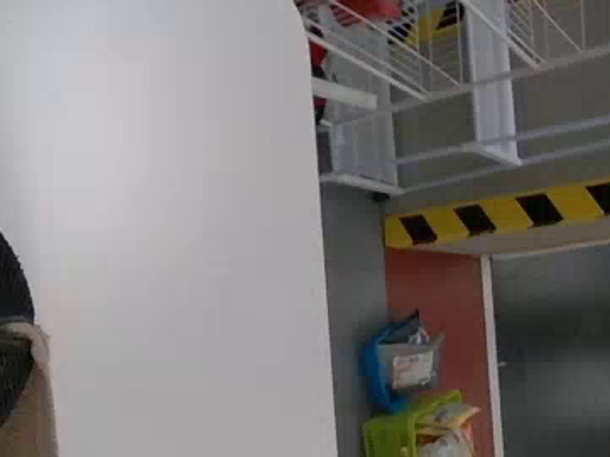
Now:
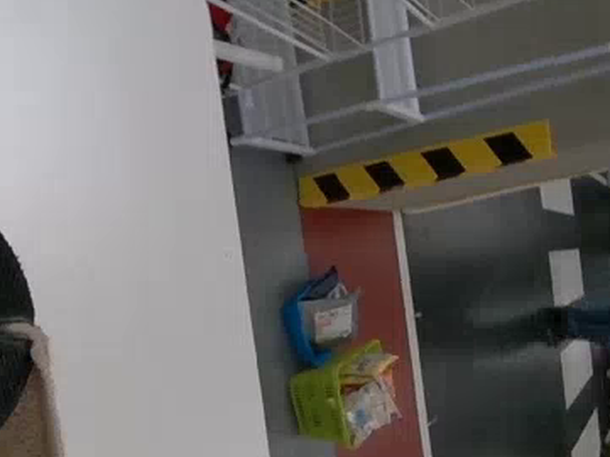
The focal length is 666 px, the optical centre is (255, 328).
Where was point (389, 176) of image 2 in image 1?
[480, 220]
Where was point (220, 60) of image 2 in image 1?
[315, 93]
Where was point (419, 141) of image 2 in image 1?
[515, 186]
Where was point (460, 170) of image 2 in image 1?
[557, 218]
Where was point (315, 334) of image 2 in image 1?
[392, 379]
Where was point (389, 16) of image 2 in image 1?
[491, 56]
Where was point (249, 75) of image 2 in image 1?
[342, 111]
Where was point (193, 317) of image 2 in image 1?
[269, 377]
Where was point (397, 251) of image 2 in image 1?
[484, 297]
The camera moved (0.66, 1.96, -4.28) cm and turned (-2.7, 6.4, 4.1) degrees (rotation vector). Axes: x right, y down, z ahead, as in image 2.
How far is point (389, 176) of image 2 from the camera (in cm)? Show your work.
Same point in image 1: (480, 220)
Lens distortion: small
With the camera's turn undone = (480, 220) rotated by (2.7, -6.4, -4.1) degrees = (392, 178)
Disparity in x = 392 - 389 = 3 px, too small to triangulate
Depth ≈ 208.1 cm
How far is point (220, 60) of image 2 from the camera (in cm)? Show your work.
Same point in image 1: (315, 93)
Lens distortion: small
With the camera's turn undone = (315, 93) rotated by (2.7, -6.4, -4.1) degrees = (223, 57)
Disparity in x = 223 - 220 = 3 px, too small to triangulate
Depth ≈ 168.3 cm
